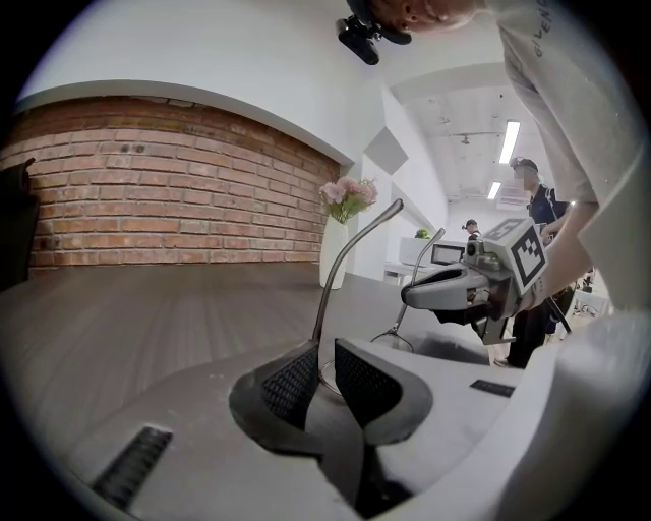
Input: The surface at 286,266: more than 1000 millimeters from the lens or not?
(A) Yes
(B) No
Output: B
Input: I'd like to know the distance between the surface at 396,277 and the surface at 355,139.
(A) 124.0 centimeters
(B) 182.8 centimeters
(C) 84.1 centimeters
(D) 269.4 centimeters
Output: A
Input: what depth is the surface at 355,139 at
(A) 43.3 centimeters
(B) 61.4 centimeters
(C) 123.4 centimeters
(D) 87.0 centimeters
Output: D
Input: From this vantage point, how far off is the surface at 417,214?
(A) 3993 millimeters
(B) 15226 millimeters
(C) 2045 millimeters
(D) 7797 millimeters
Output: C
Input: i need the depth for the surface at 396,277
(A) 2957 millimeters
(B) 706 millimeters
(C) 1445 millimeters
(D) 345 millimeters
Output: C
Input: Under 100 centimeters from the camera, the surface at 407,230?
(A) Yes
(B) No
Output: B
